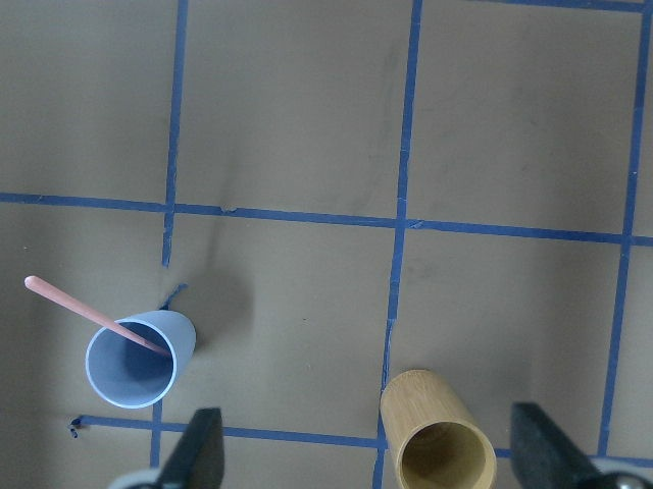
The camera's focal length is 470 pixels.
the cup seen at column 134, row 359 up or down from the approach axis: Down.
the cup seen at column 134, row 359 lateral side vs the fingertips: Left.
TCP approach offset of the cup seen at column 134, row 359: 12.0 in.
